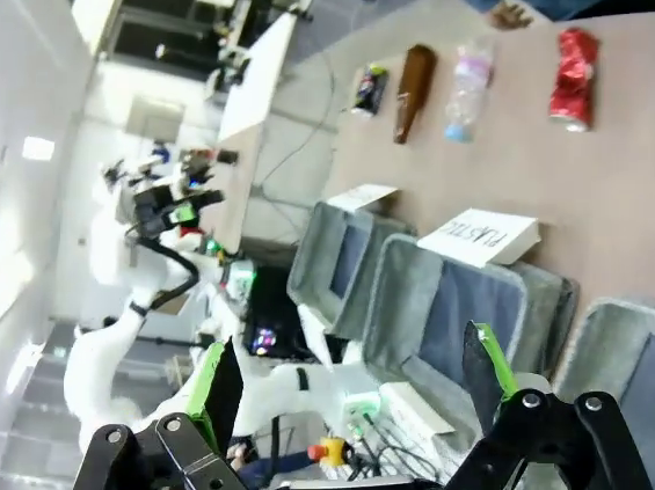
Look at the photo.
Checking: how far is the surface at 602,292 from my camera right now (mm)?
398
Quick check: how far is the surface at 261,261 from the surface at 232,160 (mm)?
560
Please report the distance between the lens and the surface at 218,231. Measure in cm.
230.2
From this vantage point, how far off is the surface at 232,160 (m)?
2.147
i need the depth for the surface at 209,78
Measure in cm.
585.1
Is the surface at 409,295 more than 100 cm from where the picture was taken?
No.
